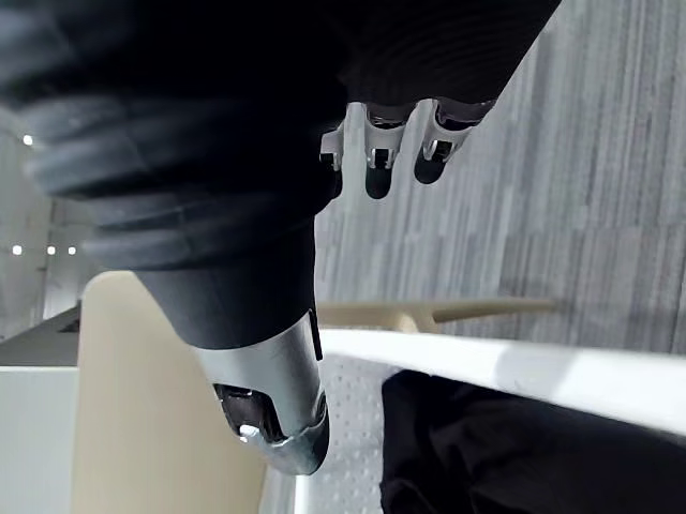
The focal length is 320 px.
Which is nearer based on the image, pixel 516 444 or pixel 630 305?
pixel 516 444

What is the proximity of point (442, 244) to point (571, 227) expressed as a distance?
0.327m

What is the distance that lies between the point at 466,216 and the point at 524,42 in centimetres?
81.6

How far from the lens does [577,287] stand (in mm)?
592

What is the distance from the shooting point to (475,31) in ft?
0.207

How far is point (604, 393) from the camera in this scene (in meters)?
0.068

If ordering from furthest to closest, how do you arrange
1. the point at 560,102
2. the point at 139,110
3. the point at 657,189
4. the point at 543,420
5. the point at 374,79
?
the point at 560,102
the point at 657,189
the point at 543,420
the point at 374,79
the point at 139,110

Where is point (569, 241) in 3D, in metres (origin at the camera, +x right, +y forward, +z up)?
(0.438, 0.608, 0.054)

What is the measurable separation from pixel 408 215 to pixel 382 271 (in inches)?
8.64

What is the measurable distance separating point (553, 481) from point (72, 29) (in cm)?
17.9

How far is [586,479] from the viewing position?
0.116 m

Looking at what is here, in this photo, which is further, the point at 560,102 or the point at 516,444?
the point at 560,102

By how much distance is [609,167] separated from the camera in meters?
0.558

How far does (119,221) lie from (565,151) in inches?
30.57

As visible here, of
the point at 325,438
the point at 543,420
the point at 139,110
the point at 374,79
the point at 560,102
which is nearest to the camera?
the point at 139,110

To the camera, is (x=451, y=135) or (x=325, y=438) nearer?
(x=325, y=438)

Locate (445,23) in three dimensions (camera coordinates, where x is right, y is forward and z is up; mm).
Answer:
(20, 58, 45)

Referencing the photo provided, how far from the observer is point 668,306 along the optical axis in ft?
1.561

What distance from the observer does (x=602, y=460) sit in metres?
0.114

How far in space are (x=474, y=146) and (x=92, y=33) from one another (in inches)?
36.27

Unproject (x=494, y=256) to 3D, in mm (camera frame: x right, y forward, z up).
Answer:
(367, 750, 31)

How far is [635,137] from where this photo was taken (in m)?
0.528

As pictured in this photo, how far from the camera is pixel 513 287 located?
2.302 ft
